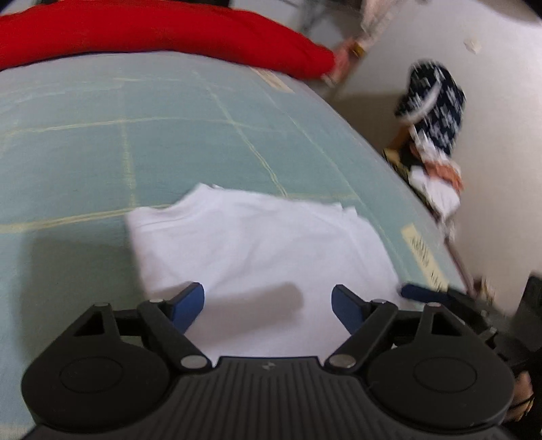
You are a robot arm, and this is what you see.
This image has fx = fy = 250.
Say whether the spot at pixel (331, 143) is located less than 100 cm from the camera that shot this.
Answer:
yes
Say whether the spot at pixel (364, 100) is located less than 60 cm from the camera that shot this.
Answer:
no
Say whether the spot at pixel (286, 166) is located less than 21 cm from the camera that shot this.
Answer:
no
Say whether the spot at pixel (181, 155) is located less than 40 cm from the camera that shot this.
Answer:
yes
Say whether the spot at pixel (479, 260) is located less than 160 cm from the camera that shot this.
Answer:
yes
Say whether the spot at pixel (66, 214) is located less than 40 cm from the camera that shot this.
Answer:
yes
